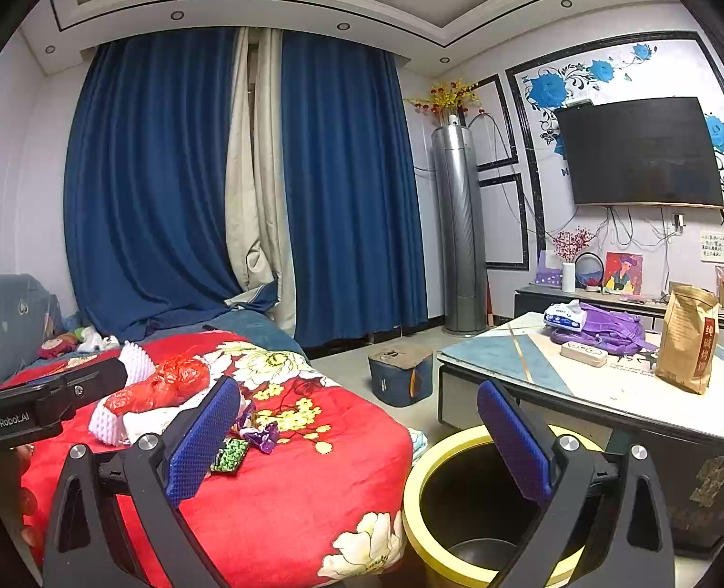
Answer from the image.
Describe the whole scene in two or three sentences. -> A wide-angle view shows a living room with long blue curtains and a dark TV on a wall decorated with blue flowers. On the left, a red floral cover has a red plastic bag and some wrappers lying on it. On the right, a table holds a purple bag and a brown paper bag, with an open bin in front of it.
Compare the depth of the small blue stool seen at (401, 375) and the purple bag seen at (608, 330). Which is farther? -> the small blue stool
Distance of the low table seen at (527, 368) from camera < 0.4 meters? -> no
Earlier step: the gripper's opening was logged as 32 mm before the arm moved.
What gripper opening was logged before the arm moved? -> 32 mm
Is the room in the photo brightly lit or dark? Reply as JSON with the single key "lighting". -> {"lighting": "brightly lit"}
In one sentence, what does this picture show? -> A gripper is held over a living room with a red floral cover, a yellow-rimmed bin, a cluttered table and a wall-mounted TV.
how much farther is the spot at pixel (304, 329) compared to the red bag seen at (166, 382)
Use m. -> 1.79 meters
